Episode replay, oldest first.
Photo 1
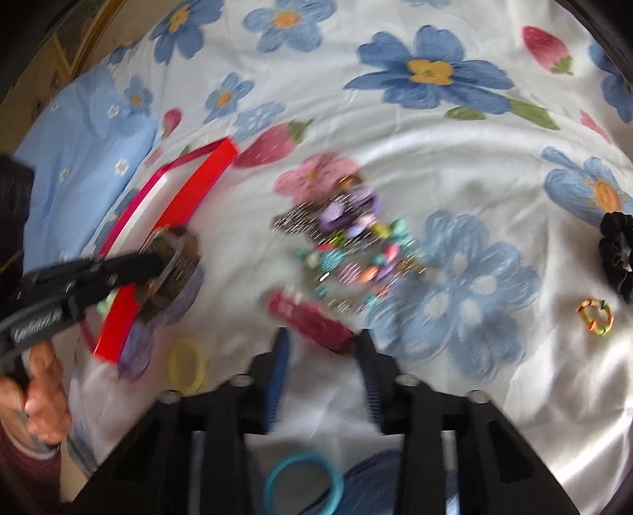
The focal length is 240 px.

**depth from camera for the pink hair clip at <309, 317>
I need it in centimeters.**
13.8 cm

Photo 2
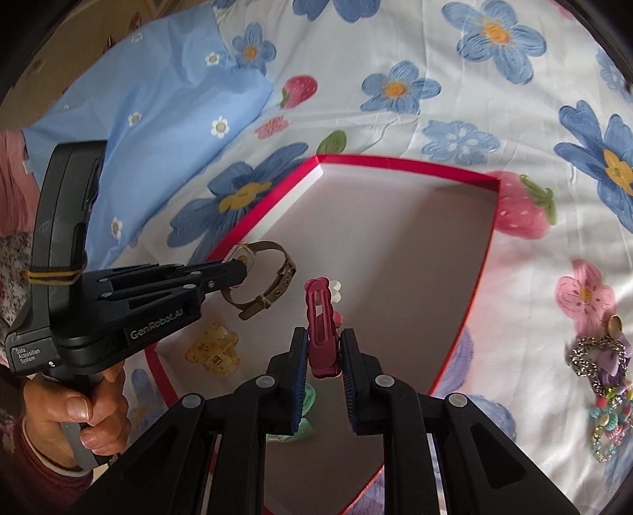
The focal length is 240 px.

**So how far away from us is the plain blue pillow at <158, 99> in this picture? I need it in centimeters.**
43.6 cm

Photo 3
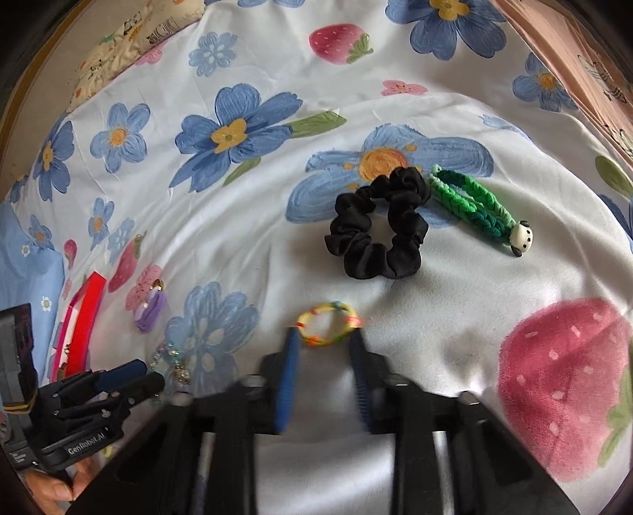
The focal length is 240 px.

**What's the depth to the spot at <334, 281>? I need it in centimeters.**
14.8 cm

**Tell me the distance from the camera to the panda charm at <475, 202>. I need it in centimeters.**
13.3 cm

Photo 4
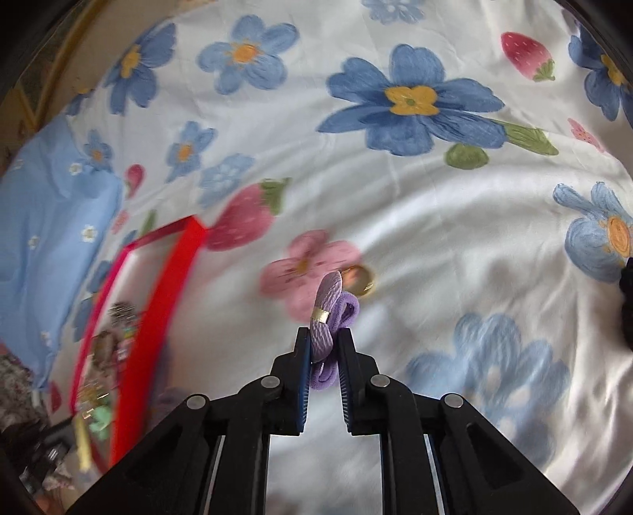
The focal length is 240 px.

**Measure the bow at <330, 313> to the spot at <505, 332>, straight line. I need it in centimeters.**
10.7 cm

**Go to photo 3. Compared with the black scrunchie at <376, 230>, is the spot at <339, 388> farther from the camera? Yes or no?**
no

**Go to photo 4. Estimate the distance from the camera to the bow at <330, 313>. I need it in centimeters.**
12.6 cm

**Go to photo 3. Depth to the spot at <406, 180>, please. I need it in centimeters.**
13.3 cm

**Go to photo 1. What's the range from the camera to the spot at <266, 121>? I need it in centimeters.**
35.2 cm

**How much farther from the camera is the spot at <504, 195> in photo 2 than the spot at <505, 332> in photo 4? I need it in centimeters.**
8.6 cm

